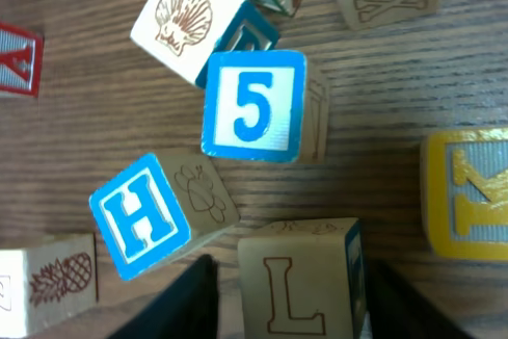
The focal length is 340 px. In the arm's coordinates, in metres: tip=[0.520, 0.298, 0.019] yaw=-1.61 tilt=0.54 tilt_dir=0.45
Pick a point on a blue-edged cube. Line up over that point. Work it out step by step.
Blue-edged cube: at (267, 89)
Going straight down, the gripper lands at: (299, 274)
Gap right in the picture ~ -0.007 m
Gap up in the picture ~ 0.051 m
Picture right, in the arm's axes = (cos(yaw), sin(yaw)) = (cos(-1.61), sin(-1.61)) = (-0.039, -0.999)
Picture up, in the arm's axes = (-sin(yaw), cos(yaw)) = (0.999, -0.039)
Move = gap right * picture right + gap up * picture up = -0.007 * (-0.039, -0.999) + 0.051 * (0.999, -0.039) = (0.051, 0.005) m
Goal = tip + move = (0.520, 0.298) + (0.051, 0.005) = (0.571, 0.303) m
Length of the move = sqrt(0.051**2 + 0.005**2) = 0.051 m
Lined up to begin with (within 0.02 m)? 0.051 >= 0.02, so no
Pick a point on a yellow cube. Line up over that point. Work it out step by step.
Yellow cube: at (501, 178)
Going straight down, the gripper lands at: (299, 274)
Gap right in the picture ~ 0.049 m
Gap up in the picture ~ 0.028 m
Picture right, in the arm's axes = (cos(yaw), sin(yaw)) = (cos(-1.61), sin(-1.61)) = (-0.039, -0.999)
Picture up, in the arm's axes = (-sin(yaw), cos(yaw)) = (0.999, -0.039)
Move = gap right * picture right + gap up * picture up = 0.049 * (-0.039, -0.999) + 0.028 * (0.999, -0.039) = (0.026, -0.050) m
Goal = tip + move = (0.520, 0.298) + (0.026, -0.050) = (0.546, 0.248) m
Length of the move = sqrt(0.026**2 + (-0.050)**2) = 0.056 m
Lined up to begin with (within 0.02 m)? 0.056 >= 0.02, so no
